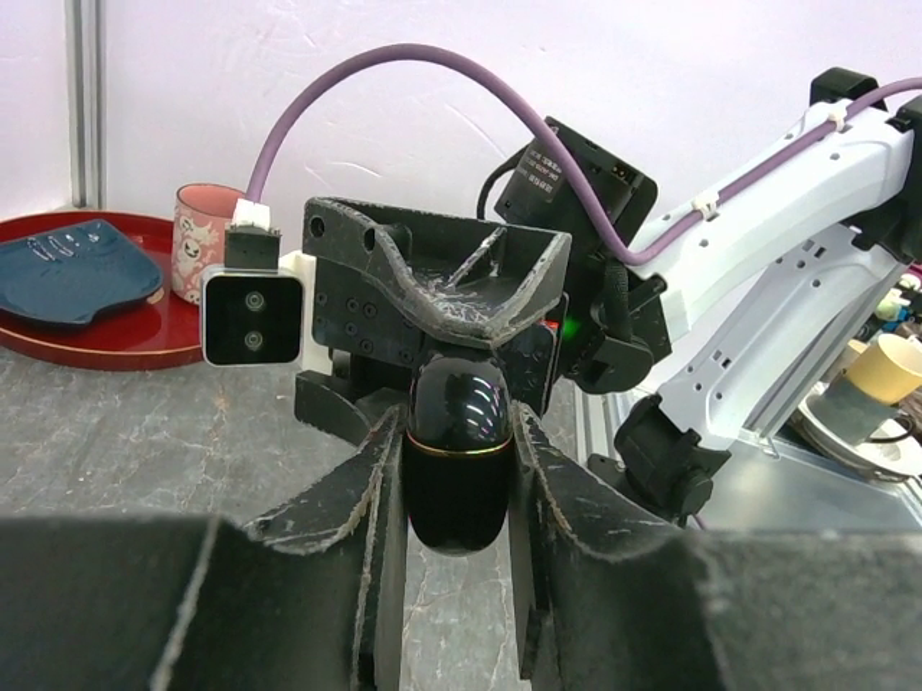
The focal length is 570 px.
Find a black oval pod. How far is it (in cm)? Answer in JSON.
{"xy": [458, 452], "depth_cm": 11.1}
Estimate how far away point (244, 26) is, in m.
0.665
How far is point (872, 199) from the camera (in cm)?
34.6
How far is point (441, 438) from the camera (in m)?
0.111
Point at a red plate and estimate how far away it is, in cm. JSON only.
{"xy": [151, 337], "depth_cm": 57.3}
